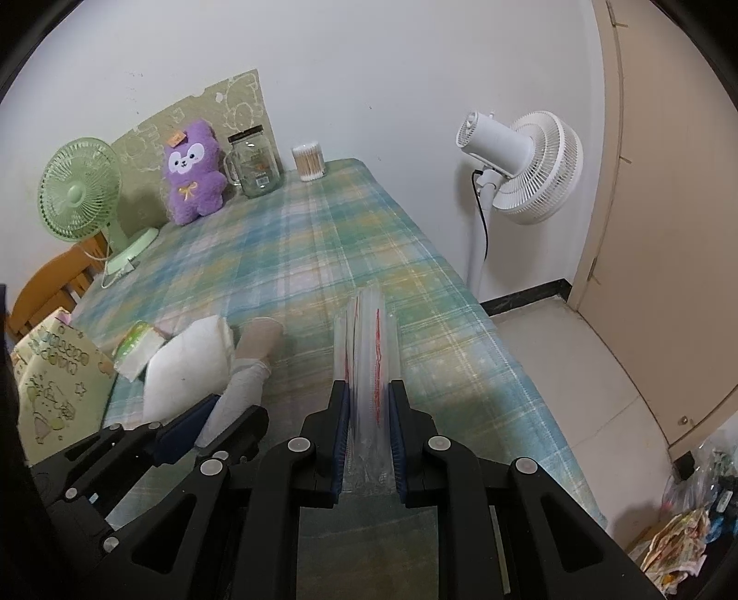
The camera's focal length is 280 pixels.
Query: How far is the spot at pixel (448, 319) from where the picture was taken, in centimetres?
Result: 19.6 cm
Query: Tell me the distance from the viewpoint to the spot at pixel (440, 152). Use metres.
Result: 0.625 m
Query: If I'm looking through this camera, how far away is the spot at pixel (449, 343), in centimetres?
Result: 18.2 cm
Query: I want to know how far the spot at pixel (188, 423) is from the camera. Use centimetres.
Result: 11.9 cm
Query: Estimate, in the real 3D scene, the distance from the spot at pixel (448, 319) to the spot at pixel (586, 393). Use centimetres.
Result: 100.8 cm
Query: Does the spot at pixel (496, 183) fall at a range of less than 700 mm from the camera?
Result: yep
